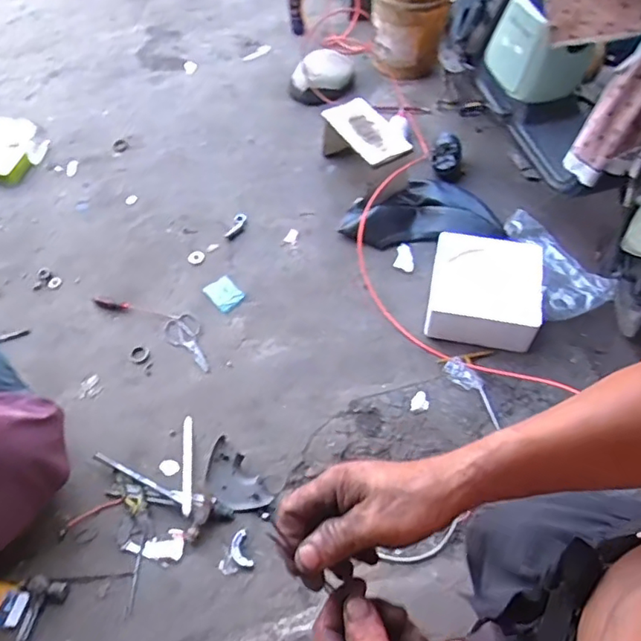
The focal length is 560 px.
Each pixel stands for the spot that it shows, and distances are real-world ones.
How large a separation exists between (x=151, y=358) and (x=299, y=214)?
0.714 meters

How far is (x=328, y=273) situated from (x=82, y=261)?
0.841 metres

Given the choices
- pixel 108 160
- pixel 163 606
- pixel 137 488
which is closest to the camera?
pixel 163 606

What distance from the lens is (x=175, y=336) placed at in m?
1.692

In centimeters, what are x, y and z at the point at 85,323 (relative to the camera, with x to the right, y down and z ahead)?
(-73.7, 0.8, 174.8)

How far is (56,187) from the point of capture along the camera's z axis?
82.18 inches

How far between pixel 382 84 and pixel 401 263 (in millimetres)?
958

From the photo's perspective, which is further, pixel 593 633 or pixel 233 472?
pixel 233 472

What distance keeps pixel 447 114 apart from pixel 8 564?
78.05 inches

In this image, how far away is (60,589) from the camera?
1.303 m

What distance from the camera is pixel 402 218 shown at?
186.3 centimetres

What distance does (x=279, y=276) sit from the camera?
1823mm

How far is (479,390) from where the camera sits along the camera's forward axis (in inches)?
60.89

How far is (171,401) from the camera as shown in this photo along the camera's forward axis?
62.31 inches

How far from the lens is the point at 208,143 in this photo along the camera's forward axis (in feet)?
6.890

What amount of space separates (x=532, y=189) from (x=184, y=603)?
1.532 metres

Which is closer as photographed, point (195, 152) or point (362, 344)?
point (362, 344)

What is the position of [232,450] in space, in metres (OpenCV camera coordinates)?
(-0.227, 0.335, 1.441)

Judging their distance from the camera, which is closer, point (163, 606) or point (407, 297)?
point (163, 606)

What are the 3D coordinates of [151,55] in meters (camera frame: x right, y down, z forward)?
(-0.763, -1.195, 2.517)

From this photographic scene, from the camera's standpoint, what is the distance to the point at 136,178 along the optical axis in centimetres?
207.8

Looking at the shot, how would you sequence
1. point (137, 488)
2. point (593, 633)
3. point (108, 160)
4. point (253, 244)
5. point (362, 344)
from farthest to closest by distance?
point (108, 160) > point (253, 244) > point (362, 344) > point (137, 488) > point (593, 633)

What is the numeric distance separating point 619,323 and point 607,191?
385mm
